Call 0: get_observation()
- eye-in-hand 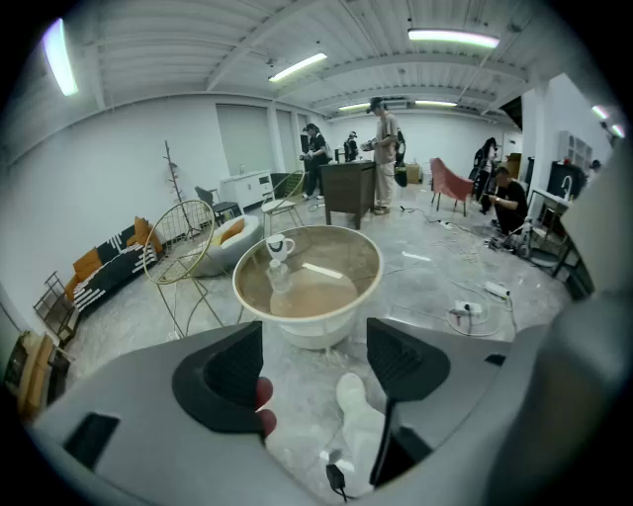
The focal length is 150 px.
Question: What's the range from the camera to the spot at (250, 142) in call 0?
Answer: 3.20 m.

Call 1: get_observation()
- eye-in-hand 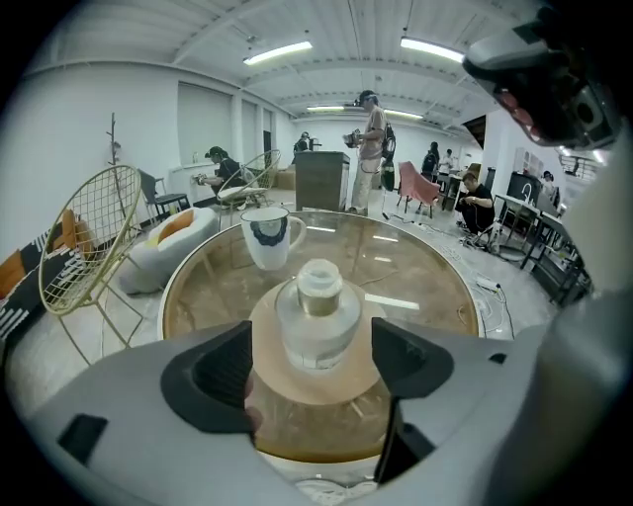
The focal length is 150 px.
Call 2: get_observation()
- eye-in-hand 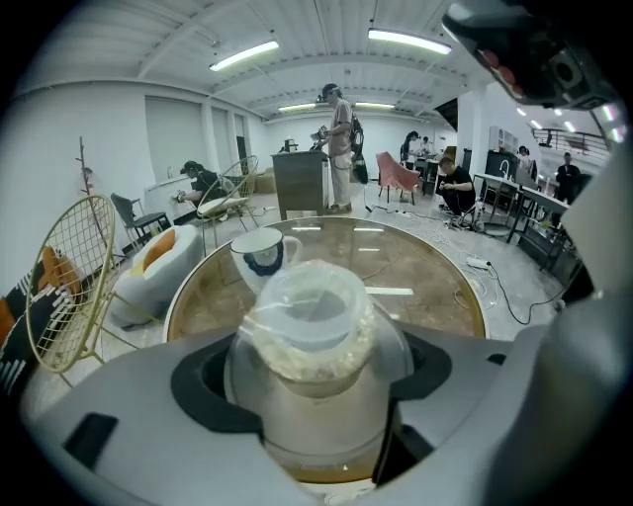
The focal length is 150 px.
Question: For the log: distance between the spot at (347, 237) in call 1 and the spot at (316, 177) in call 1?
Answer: 1.07 m.

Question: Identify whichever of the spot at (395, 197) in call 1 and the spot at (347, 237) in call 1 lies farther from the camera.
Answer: The spot at (395, 197) in call 1.

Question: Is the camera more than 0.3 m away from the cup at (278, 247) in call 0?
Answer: Yes.

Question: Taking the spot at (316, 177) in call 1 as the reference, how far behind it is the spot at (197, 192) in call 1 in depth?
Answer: 0.74 m.

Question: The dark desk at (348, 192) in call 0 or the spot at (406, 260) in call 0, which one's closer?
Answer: The spot at (406, 260) in call 0.

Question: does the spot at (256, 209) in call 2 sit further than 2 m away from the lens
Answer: Yes.

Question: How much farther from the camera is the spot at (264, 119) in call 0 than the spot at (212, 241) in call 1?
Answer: 2.94 m.

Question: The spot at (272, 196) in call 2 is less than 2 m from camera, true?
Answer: No.

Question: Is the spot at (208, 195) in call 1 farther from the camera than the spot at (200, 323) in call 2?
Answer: Yes.

